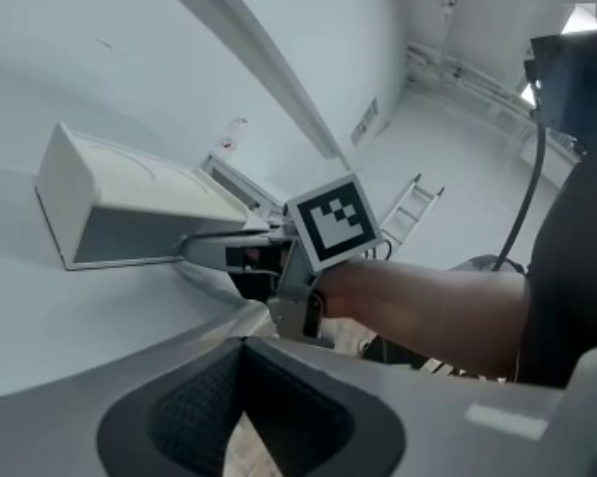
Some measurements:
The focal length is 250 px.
How far into the scene is pixel x=233, y=17, counting from the camera, in meters?
Answer: 0.947
Of pixel x=303, y=166 and pixel x=276, y=134, which is a longer way from the camera?
Answer: pixel x=303, y=166
Compute the depth of pixel x=176, y=109 in camera coordinates. (Unit: meters)
Answer: 1.063
Okay, pixel x=300, y=298 versus pixel x=303, y=91: which one's closer to the camera?
Answer: pixel x=300, y=298
How far is pixel x=188, y=198 from where the picture was taken, in meters?
Answer: 0.266
Estimate the real-world distance between pixel x=276, y=134 and pixel x=176, y=109. (Unit: meters)
Answer: 0.935
